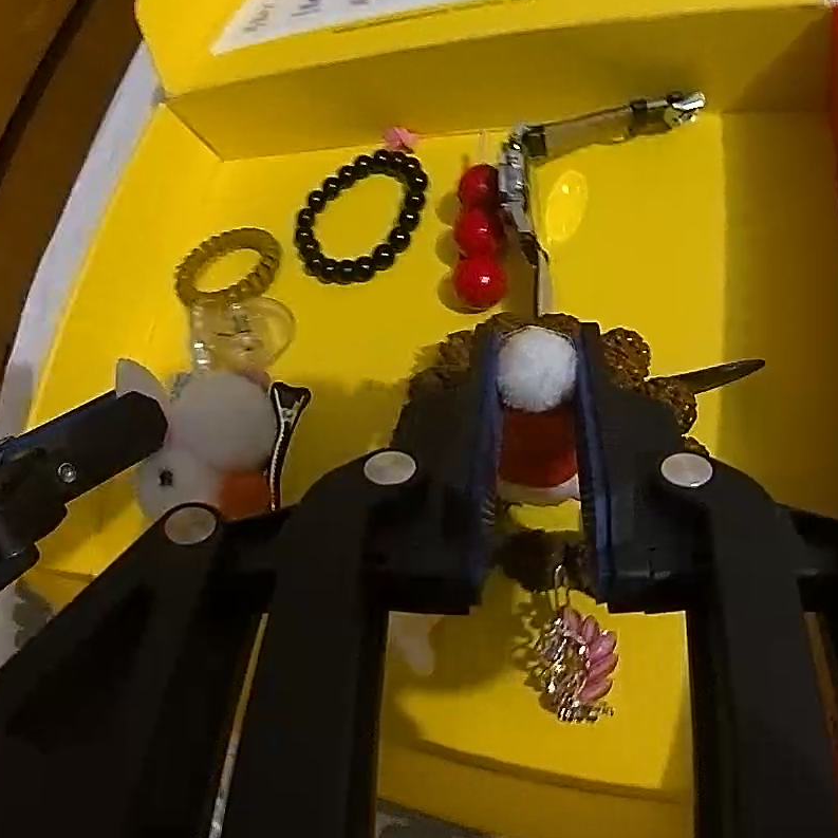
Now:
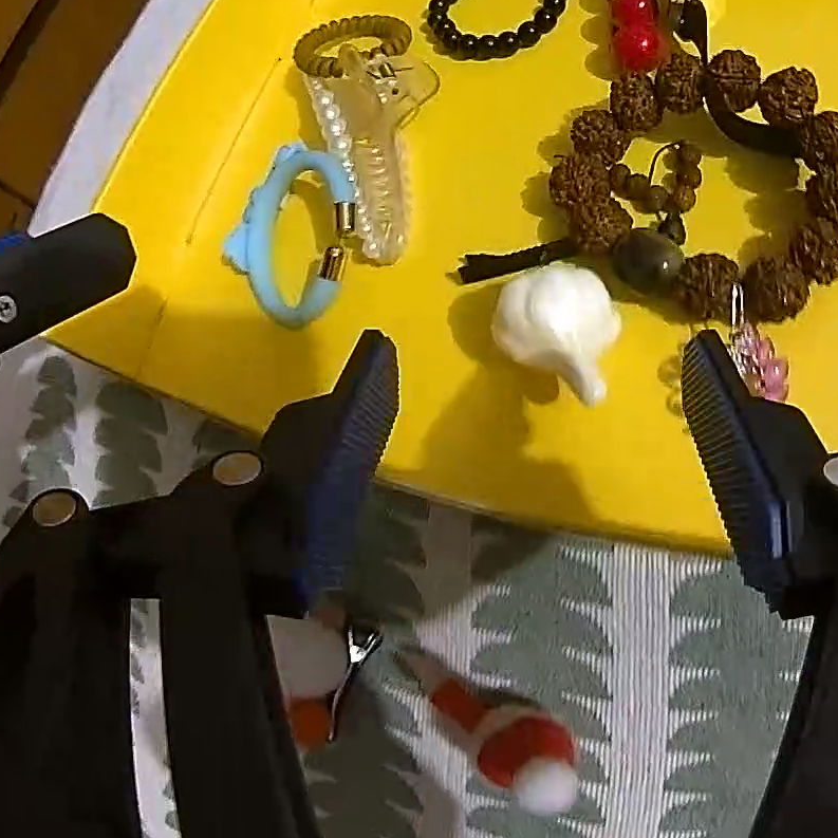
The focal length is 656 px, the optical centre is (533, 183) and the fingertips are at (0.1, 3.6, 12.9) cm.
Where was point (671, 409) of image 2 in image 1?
[524, 684]
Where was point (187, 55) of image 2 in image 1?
[86, 280]
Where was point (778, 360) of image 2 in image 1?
[603, 637]
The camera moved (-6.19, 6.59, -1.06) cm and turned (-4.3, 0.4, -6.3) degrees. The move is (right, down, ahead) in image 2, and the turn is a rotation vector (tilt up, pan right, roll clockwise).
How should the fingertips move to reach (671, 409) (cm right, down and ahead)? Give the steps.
Same point in image 1: (524, 684)
Lens distortion: too large to triangulate
Depth by eye ≈ 18.0 cm
Right of the camera ≈ 4.0 cm
Down from the camera ≈ 6.6 cm
Offset = (right, down, depth) − fingertips = (4.0, 6.6, 18.0) − (0.1, 3.6, 12.9) = (3.9, 3.0, 5.1) cm
If I closed now, would that point be between the fingertips? no
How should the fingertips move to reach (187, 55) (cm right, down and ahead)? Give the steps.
Same point in image 1: (86, 280)
Lens distortion: too large to triangulate
Depth by eye ≈ 26.4 cm
Right of the camera ≈ -15.7 cm
Down from the camera ≈ -5.8 cm
Offset = (right, down, depth) − fingertips = (-15.7, -5.8, 26.4) − (0.1, 3.6, 12.9) = (-15.8, -9.4, 13.5) cm
If I closed now, would that point be between the fingertips? no
